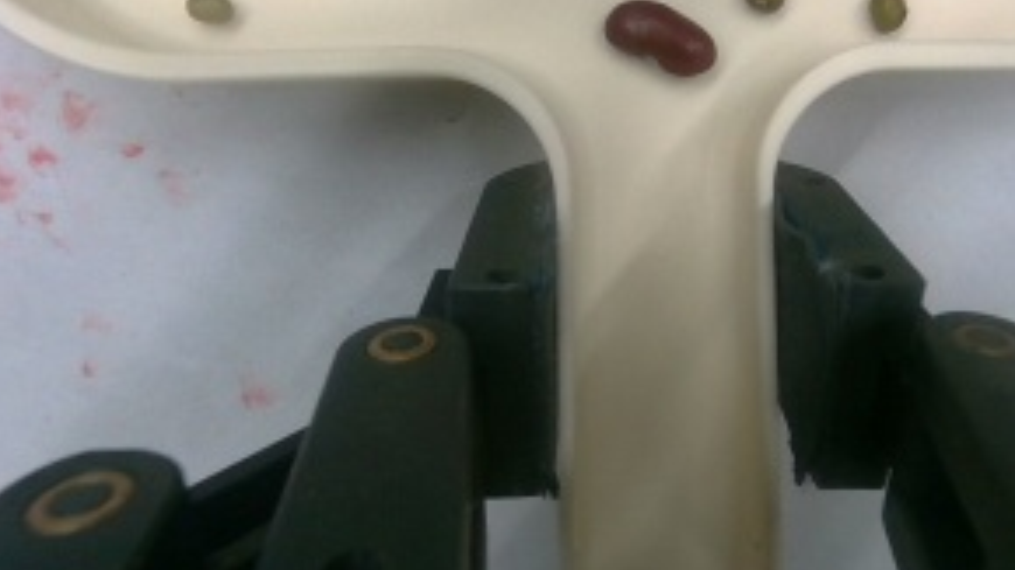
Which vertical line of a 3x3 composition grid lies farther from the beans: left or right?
left
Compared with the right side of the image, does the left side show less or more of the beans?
less
